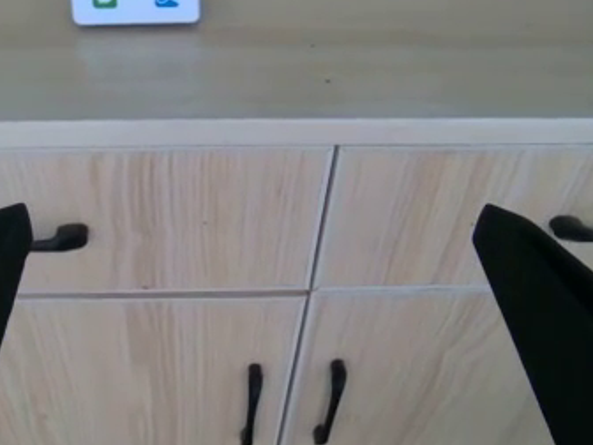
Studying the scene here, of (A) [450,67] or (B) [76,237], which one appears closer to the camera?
(B) [76,237]

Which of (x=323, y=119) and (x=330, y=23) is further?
(x=330, y=23)

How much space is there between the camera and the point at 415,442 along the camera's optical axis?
2.018 ft

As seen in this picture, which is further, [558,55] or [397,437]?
[397,437]

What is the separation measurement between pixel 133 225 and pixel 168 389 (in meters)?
0.194

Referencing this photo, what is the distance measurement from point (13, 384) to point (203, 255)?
228 millimetres

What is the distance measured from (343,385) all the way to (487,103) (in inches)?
10.19

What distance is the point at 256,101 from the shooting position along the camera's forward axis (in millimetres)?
355

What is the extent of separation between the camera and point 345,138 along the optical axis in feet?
1.167

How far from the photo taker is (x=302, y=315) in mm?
456

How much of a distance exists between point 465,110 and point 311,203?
108mm

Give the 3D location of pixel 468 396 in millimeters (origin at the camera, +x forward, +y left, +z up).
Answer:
(568, -161, -165)

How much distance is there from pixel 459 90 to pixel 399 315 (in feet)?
0.586

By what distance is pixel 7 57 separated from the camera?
375 millimetres

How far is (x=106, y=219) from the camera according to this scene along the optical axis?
1.208 ft

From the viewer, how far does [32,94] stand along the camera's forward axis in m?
0.340

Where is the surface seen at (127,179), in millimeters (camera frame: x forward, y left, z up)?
(351, 105, 27)

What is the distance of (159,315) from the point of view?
43.5 centimetres

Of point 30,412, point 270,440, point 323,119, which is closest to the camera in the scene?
point 323,119

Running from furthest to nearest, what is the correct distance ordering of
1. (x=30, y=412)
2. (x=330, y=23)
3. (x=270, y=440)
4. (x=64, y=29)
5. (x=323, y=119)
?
(x=270, y=440)
(x=30, y=412)
(x=330, y=23)
(x=64, y=29)
(x=323, y=119)

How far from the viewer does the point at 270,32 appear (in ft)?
1.431

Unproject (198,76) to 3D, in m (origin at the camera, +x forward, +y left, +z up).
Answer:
(0.375, 0.064, 0.095)

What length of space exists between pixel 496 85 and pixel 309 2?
0.173 meters
